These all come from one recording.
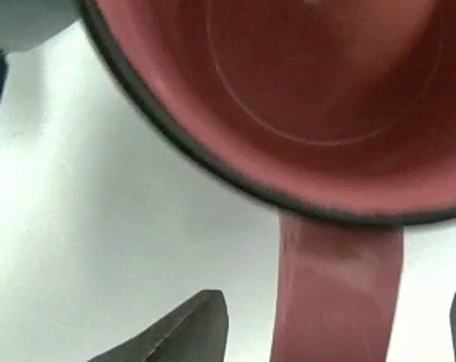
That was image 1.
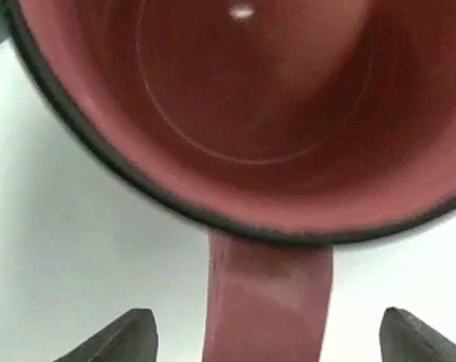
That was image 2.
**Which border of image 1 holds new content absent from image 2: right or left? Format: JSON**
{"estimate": "left"}

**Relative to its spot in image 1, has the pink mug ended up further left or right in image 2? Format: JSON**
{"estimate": "left"}

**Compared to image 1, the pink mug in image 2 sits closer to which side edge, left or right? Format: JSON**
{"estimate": "left"}

